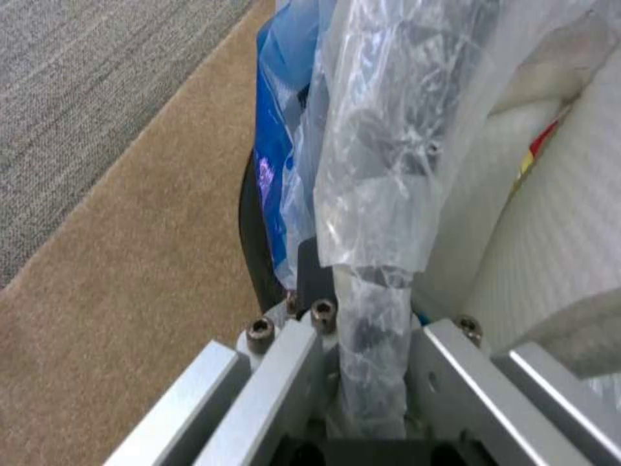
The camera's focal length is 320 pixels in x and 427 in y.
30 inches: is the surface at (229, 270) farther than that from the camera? no
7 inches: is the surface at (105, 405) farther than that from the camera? yes
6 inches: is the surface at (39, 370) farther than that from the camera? yes
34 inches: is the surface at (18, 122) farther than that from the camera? no
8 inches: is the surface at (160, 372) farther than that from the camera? yes
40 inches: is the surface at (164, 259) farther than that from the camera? no
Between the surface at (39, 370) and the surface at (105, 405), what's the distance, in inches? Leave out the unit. 2.9
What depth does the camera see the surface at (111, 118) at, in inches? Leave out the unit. 18.5
